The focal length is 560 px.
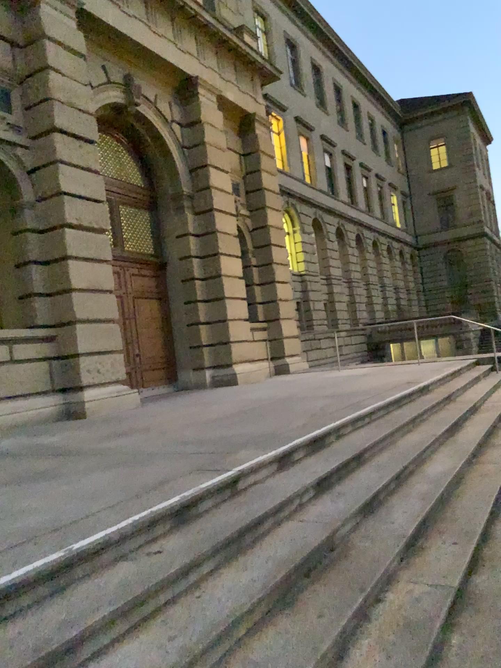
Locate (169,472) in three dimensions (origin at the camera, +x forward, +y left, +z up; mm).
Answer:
(3639, 522, -953)

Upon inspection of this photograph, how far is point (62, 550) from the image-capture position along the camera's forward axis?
2307mm

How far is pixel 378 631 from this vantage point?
2445 millimetres

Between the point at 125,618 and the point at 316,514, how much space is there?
1457mm

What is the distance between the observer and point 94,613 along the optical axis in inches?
79.9

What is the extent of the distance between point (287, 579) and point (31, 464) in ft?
8.26

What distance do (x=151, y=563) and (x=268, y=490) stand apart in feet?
3.71

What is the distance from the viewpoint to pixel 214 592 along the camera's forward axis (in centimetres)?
236

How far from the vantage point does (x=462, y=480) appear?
15.2 ft

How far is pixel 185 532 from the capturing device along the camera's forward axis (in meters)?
2.75

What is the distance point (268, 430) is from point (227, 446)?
0.51 m

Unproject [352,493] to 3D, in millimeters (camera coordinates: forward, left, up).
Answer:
(3689, -683, -1105)

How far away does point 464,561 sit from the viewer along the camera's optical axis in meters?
3.21

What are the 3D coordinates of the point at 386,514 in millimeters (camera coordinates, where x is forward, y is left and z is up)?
(3580, -882, -1207)

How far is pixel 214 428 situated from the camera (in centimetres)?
497

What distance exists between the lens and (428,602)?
2.66m
